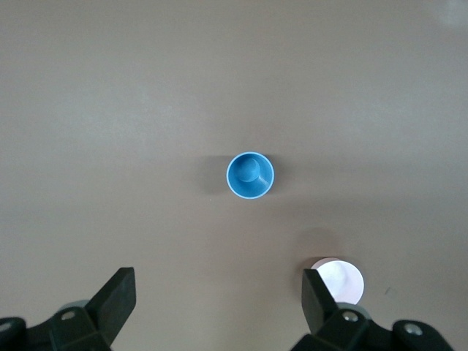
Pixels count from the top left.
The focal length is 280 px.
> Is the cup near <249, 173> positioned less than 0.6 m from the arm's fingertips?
Yes
